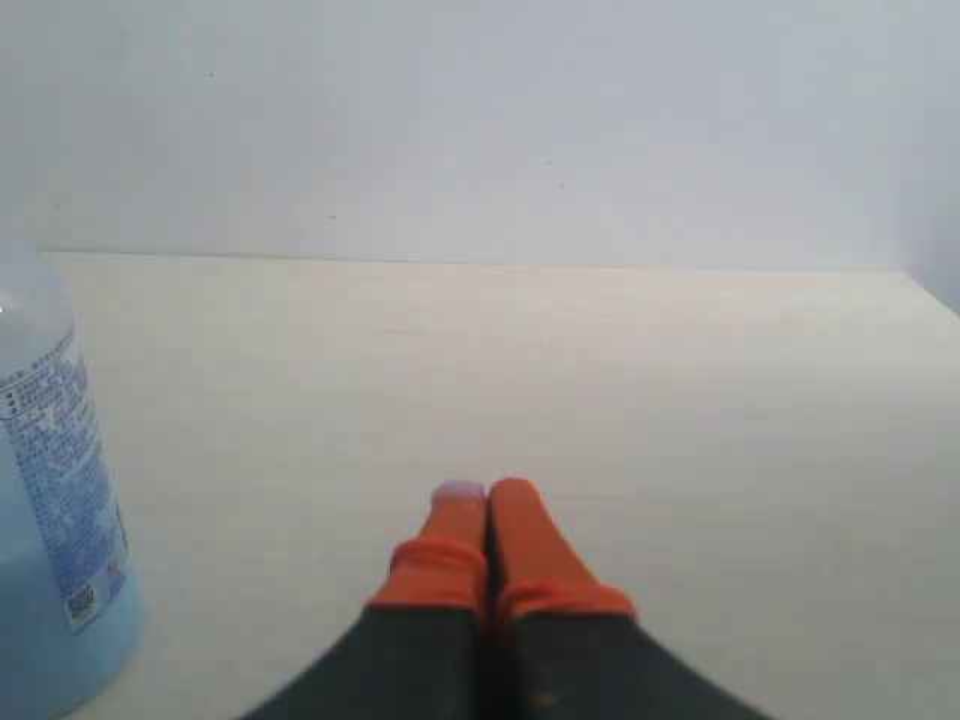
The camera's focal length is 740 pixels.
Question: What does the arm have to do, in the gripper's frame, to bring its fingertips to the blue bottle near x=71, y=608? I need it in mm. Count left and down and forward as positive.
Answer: (+157, +127, +134)

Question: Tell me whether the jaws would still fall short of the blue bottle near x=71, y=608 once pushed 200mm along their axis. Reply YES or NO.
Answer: NO.

